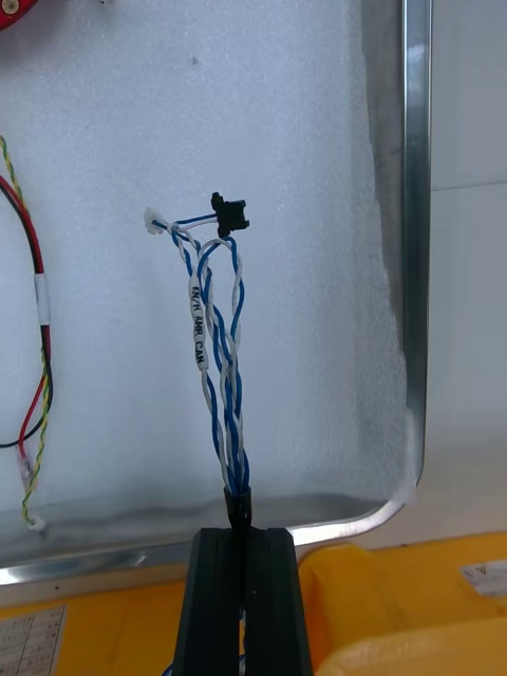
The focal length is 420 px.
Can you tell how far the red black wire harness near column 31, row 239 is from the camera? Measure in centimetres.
18.5 cm
